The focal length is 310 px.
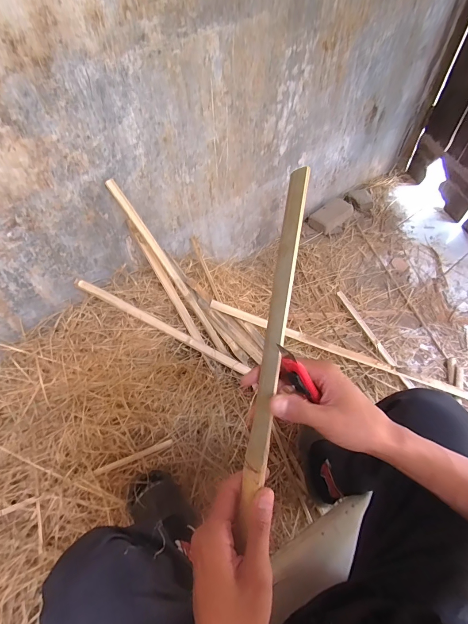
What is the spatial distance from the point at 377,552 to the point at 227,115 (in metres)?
0.991

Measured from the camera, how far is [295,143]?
107.5cm

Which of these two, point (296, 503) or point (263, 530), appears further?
point (296, 503)

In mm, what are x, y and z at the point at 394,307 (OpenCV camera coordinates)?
(607, -18, 1159)

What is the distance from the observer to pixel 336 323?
3.630ft

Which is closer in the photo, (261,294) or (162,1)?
(162,1)

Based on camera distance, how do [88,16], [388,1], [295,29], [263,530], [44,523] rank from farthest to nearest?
[388,1] → [295,29] → [44,523] → [88,16] → [263,530]

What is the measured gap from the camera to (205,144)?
33.84 inches

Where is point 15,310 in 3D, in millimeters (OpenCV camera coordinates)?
(-583, -5, 819)

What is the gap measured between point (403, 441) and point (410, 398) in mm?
173

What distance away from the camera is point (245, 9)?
69.7 cm

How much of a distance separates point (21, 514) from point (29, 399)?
27.2 cm

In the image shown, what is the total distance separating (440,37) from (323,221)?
0.770 m

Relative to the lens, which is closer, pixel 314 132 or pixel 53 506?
pixel 53 506

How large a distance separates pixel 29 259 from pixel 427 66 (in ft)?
5.294

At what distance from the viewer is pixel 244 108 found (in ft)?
2.823

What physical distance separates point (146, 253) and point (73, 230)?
7.45 inches

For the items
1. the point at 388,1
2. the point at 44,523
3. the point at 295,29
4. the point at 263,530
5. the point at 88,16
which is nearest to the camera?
the point at 263,530

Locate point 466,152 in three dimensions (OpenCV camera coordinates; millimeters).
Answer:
(954, -655, 1257)

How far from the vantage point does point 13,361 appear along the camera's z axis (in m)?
0.832

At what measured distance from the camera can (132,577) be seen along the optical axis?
0.338 m

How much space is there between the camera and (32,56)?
0.537 m

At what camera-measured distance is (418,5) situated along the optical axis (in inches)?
39.37
